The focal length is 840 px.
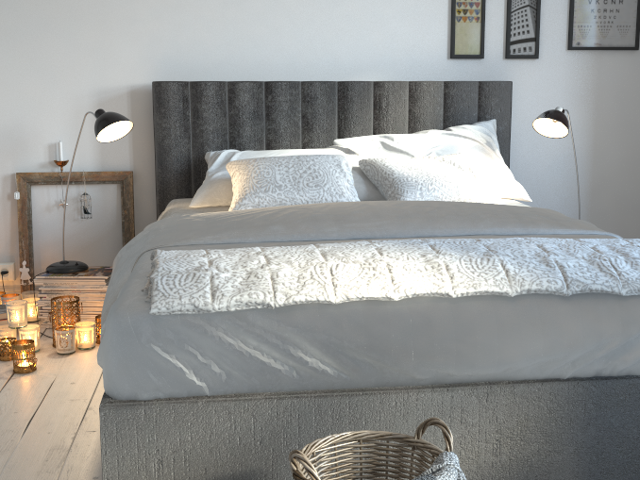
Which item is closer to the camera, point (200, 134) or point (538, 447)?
point (538, 447)

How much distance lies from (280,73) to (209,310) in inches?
89.8

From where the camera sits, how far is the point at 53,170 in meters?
3.93

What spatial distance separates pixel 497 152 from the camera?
12.5 ft

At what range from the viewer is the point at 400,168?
11.1ft

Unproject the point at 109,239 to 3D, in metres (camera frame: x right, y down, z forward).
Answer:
(-1.01, -0.01, 4.02)

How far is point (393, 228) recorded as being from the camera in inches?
106

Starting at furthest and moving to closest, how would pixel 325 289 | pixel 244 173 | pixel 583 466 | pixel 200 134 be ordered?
pixel 200 134
pixel 244 173
pixel 583 466
pixel 325 289

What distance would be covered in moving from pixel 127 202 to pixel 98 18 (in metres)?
0.86

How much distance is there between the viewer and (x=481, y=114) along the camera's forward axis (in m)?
3.95

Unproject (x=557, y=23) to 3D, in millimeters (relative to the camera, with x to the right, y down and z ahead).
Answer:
(1167, -1068, 4079)

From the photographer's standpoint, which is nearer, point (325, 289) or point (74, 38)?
point (325, 289)

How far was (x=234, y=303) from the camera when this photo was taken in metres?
1.91

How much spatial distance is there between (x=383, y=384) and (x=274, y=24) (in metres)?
2.39

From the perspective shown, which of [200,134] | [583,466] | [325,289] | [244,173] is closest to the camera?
[325,289]

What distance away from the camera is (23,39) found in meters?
3.81

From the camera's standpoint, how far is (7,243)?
13.0 feet

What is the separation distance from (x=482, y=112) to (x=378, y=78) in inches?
20.6

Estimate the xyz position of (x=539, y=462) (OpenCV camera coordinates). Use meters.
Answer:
(0.54, 0.54, 2.05)

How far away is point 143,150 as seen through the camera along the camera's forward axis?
3.96 meters

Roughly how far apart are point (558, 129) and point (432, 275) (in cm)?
189

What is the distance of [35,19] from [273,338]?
2.54m

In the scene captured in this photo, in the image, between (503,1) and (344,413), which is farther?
(503,1)
